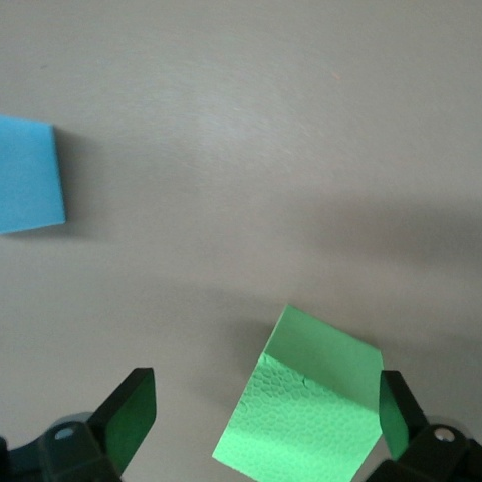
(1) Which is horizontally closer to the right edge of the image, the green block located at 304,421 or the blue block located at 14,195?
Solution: the green block
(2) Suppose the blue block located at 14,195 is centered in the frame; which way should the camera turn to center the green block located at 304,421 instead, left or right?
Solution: right
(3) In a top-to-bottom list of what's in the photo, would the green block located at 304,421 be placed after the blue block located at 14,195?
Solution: yes
